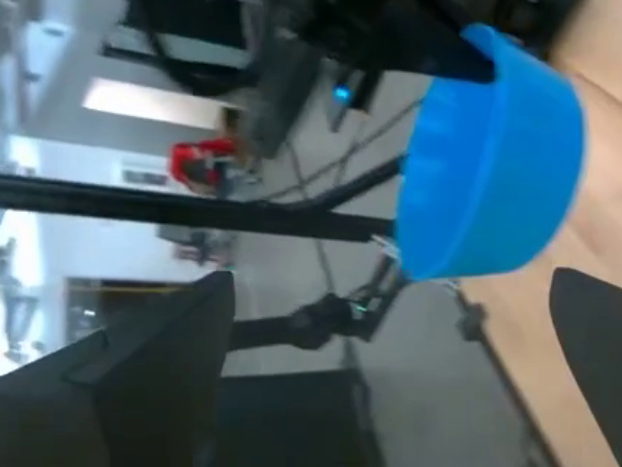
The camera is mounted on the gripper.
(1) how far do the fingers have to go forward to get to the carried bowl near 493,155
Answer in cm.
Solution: About 6.6 centimetres
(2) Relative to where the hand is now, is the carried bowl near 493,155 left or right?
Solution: Right
